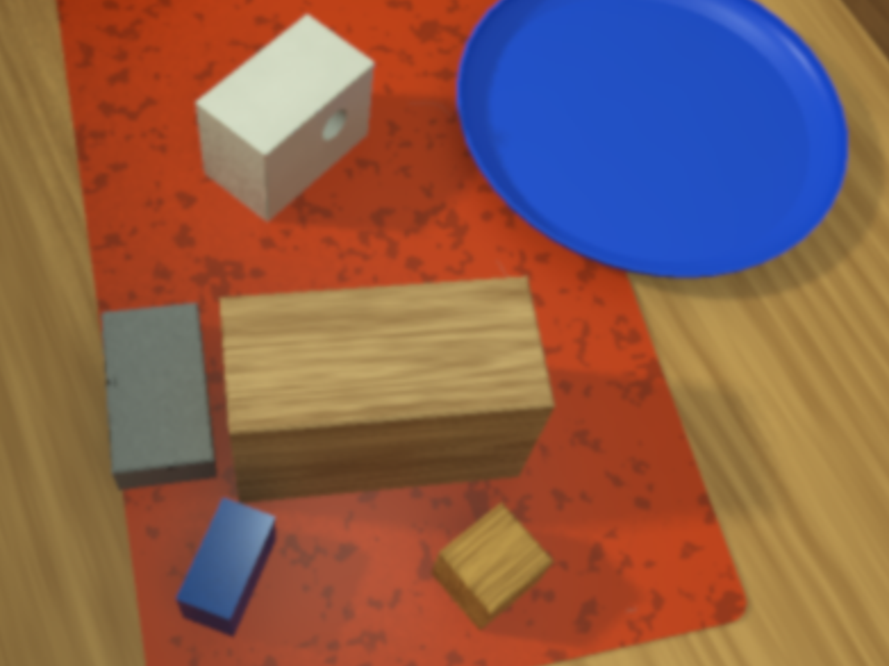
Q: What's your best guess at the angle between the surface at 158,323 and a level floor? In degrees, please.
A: 0
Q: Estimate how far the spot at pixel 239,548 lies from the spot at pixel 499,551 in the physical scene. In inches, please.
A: 4
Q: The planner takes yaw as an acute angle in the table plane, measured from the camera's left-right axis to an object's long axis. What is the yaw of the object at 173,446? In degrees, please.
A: 79
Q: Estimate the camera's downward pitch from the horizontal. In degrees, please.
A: 60
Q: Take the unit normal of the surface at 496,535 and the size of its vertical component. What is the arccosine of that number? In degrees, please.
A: 0
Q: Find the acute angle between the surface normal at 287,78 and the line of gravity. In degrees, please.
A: 0
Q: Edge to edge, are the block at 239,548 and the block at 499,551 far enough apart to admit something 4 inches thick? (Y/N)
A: N.
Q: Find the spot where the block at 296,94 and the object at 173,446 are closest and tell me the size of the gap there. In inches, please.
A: 2
